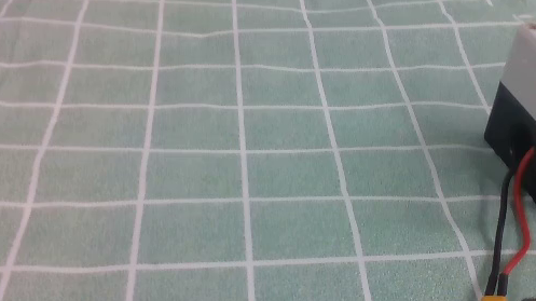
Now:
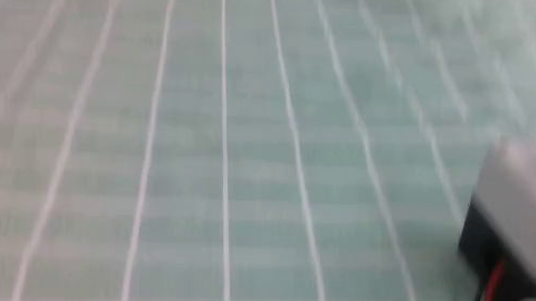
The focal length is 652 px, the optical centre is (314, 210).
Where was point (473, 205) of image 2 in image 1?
[501, 91]
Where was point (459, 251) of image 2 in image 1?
[486, 138]
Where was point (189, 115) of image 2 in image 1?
[198, 16]
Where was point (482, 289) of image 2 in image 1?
[511, 173]
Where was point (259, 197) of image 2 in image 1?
[274, 93]
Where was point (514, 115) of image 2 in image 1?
out of view
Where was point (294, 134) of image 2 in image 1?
[309, 30]
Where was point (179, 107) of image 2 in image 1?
[188, 8]
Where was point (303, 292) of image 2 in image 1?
[324, 182]
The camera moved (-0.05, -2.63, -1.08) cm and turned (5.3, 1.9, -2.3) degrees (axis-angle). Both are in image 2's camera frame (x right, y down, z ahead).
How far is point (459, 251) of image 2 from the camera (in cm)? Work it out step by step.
Same point in image 1: (486, 138)
Lens distortion: small
With the camera's turn undone = (486, 138) rotated by (-5.3, -1.9, 2.3) degrees = (464, 205)
Parallax in y = 205 - 251 = -46 px
Pixels from centre = 205 - 210 = -5 px
Depth = (focal length · move down - pixels from centre · move ahead) / parallax = (652 · (-2.63) - (-5) · (-1.08)) / (-46) = (-1714.76 - 5.4) / (-46) = -1720.16 / (-46) = 37.4 cm
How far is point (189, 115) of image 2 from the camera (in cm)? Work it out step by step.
Same point in image 1: (198, 16)
Lens distortion: small
With the camera's turn undone = (198, 16) rotated by (-5.3, -1.9, 2.3) degrees = (185, 74)
Parallax in y = 74 - 115 = -41 px
Pixels from centre = 74 - 210 = -136 px
Depth = (focal length · move down - pixels from centre · move ahead) / parallax = (652 · (-2.63) - (-136) · (-1.08)) / (-41) = (-1714.76 - 146.88) / (-41) = -1861.64 / (-41) = 45.4 cm
